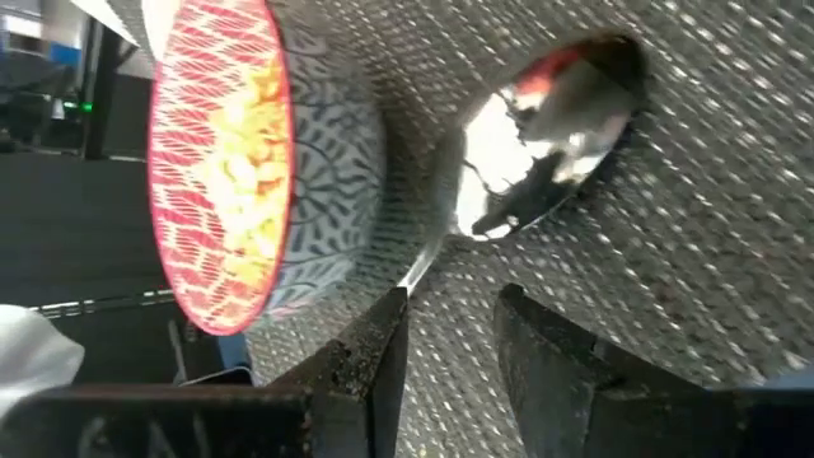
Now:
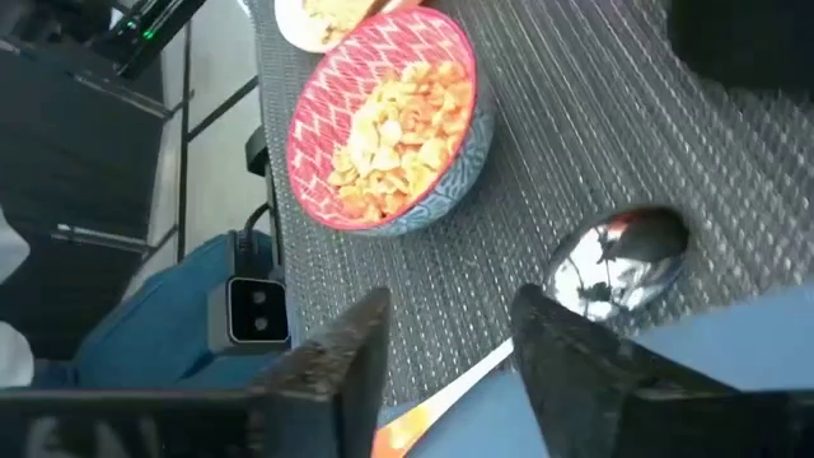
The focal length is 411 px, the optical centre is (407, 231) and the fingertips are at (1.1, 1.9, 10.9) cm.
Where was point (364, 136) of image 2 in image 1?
[222, 188]
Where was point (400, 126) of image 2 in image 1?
[248, 159]
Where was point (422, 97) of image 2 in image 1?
[273, 104]
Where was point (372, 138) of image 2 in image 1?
[228, 186]
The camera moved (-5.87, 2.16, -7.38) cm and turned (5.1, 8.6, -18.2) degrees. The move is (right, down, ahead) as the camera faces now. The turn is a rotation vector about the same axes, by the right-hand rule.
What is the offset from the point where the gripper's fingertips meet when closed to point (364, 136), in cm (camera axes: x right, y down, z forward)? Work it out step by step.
Match in image 1: (222, 188)
Lens distortion: small
Without the rotation = (222, 188) rotated by (-5.1, -8.6, 18.2) degrees = (165, 153)
Parallax in x = 165 - 364 = -199 px
Pixels from centre = 165 - 407 = -242 px
Depth = (focal length * move right - pixels from centre * move ahead) / parallax = (411 * (-5.87) - (-242) * (-7.38)) / (-199) = (-2412.57 - 1785.96) / (-199) = -4198.53 / (-199) = 21.1 cm
Right of the camera = (x - centre x) * depth / focal length = (364 - 407) * 21.1 / 411 = -2.2 cm
Down from the camera = (y - centre y) * depth / focal length = (136 - 231) * 21.1 / 411 = -4.9 cm
From the fingertips = (right, down, depth) - fingertips = (-2.2, -4.9, 21.1) - (1.1, 1.9, 10.9) = (-3.3, -6.8, 10.2) cm
If I closed now, would that point be between the fingertips? no
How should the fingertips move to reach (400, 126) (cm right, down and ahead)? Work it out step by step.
Match in image 1: (248, 159)
Lens distortion: small
Without the rotation = (248, 159) rotated by (-5.1, -8.6, 18.2) degrees = (204, 134)
Parallax in x = 204 - 400 = -196 px
Pixels from centre = 204 - 407 = -203 px
Depth = (focal length * move right - pixels from centre * move ahead) / parallax = (411 * (-5.87) - (-203) * (-7.38)) / (-196) = (-2412.57 - 1498.14) / (-196) = -3910.71 / (-196) = 20.0 cm
Right of the camera = (x - centre x) * depth / focal length = (400 - 407) * 20.0 / 411 = -0.3 cm
Down from the camera = (y - centre y) * depth / focal length = (126 - 231) * 20.0 / 411 = -5.1 cm
From the fingertips = (right, down, depth) - fingertips = (-0.3, -5.1, 20.0) - (1.1, 1.9, 10.9) = (-1.4, -7.0, 9.1) cm
If I closed now, would that point be between the fingertips? no
